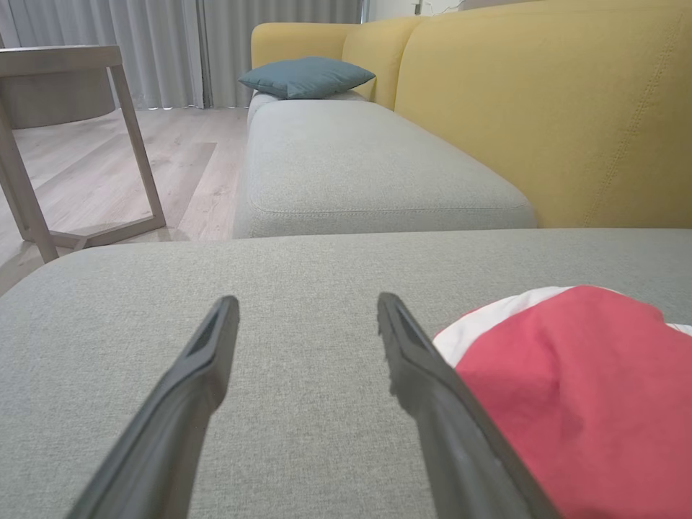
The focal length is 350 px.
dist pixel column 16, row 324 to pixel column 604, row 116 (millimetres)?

roughly 845 mm

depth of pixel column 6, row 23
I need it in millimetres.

roughly 2565 mm

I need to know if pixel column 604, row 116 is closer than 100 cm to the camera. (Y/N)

Y

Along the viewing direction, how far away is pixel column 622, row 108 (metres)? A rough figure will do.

roughly 0.59 m

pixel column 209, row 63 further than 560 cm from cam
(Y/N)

N

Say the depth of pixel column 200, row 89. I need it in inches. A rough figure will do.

roughly 128 in

